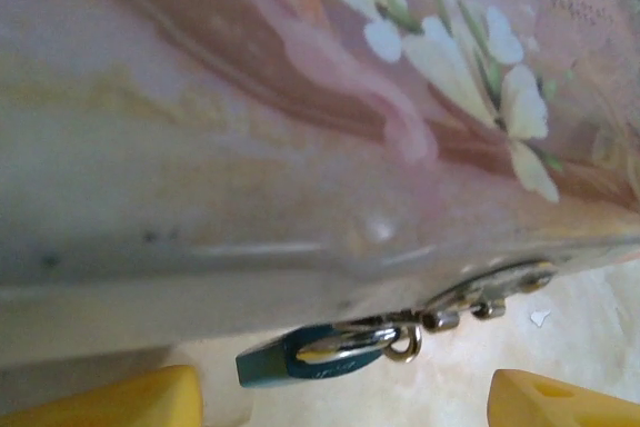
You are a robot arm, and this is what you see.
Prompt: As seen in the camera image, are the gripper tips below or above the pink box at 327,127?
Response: Below.

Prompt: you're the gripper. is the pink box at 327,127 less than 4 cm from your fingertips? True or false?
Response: False.

